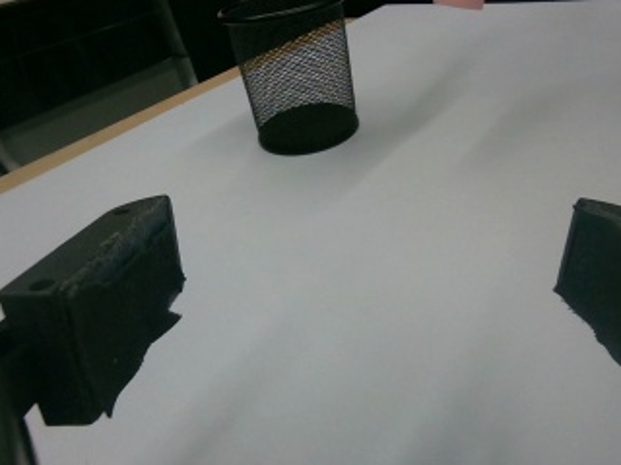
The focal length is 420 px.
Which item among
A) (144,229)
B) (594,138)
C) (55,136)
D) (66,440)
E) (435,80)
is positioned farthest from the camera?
(55,136)

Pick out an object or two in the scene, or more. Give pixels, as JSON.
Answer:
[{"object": "mesh cup", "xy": [299, 82]}]

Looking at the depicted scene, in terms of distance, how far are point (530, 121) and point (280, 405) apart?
26.5cm

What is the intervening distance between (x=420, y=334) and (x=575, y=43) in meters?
0.387

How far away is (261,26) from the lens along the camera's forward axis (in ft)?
0.877

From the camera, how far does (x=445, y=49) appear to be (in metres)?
0.447

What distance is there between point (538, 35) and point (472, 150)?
9.93 inches

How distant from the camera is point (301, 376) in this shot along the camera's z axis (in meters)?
0.169

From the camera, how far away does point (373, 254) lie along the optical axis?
218 millimetres

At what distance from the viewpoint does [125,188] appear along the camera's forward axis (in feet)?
1.088

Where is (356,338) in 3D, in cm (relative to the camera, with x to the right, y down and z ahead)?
(2.0, 4.5, 17.9)

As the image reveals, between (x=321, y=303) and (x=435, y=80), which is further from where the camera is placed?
(x=435, y=80)

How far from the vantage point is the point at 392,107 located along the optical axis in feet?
1.173

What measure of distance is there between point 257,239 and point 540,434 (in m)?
0.169

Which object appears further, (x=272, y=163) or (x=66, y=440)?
(x=272, y=163)

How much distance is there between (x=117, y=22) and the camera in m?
1.619

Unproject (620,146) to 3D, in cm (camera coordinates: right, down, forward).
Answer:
(19.6, -5.5, 25.2)

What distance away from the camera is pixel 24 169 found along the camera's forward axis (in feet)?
1.486
